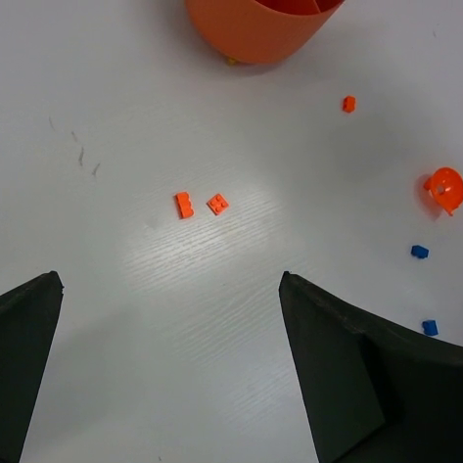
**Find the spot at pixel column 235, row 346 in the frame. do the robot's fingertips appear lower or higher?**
higher

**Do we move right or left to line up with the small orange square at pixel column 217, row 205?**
right

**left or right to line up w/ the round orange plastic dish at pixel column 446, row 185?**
right

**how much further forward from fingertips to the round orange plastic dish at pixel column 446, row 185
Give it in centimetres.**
23.9 cm

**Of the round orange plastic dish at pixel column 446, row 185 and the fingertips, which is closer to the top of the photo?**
the round orange plastic dish at pixel column 446, row 185

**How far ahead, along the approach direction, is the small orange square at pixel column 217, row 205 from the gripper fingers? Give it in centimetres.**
18.2 cm

